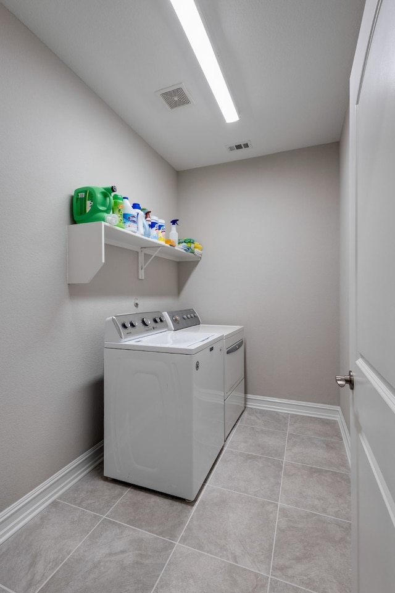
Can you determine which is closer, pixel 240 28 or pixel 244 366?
pixel 240 28

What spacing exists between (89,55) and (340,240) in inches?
90.6

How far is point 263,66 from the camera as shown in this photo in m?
1.75

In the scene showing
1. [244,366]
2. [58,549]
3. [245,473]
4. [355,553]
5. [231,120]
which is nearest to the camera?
[355,553]

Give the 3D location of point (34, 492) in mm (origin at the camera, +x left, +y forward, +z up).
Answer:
(858, 1465, -1036)

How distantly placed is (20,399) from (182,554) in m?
1.06

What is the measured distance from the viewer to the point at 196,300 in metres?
3.11

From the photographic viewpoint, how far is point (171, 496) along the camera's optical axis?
1.60 meters

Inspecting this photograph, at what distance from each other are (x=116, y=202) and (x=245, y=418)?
216 cm

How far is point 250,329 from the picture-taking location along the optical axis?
2.88 m

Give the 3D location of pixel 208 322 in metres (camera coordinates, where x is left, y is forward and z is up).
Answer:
(-0.13, 3.05, -0.28)

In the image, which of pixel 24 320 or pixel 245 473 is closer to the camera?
pixel 24 320

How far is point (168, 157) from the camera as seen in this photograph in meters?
2.88

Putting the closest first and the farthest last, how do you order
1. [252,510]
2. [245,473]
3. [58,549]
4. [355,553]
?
1. [355,553]
2. [58,549]
3. [252,510]
4. [245,473]

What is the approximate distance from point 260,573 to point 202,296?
2254 millimetres

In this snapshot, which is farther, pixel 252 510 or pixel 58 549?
pixel 252 510

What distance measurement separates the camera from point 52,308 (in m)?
1.61

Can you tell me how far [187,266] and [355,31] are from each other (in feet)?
7.23

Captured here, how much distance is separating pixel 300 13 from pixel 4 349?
2245 millimetres

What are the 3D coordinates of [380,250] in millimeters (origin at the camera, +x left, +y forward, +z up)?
(-400, 607, 101)

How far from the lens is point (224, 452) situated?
6.64 feet

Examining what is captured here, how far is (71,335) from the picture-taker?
5.69ft

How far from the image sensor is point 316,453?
201 centimetres
